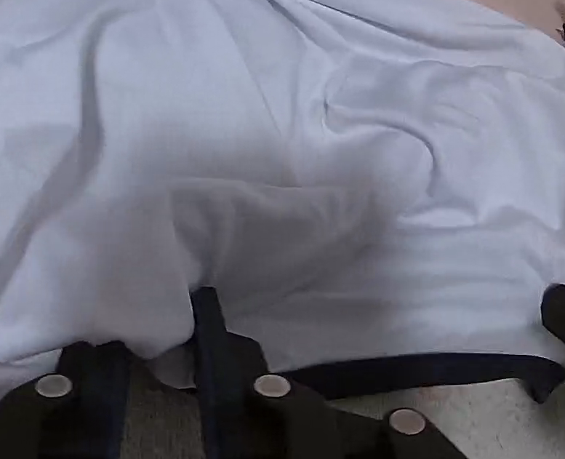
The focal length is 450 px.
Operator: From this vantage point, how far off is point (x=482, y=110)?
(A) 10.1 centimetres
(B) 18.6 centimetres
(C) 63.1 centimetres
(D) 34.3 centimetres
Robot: (B) 18.6 centimetres
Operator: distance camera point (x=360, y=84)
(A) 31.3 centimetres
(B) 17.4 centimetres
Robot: (B) 17.4 centimetres
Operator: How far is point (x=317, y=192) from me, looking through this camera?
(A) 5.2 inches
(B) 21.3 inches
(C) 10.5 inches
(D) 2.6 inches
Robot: (A) 5.2 inches
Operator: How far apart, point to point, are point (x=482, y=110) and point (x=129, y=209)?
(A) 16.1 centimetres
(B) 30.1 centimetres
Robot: (A) 16.1 centimetres
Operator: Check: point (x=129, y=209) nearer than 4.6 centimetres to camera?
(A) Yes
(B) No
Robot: (B) No
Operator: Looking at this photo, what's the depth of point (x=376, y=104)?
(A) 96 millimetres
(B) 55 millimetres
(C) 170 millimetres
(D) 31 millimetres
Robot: (C) 170 millimetres
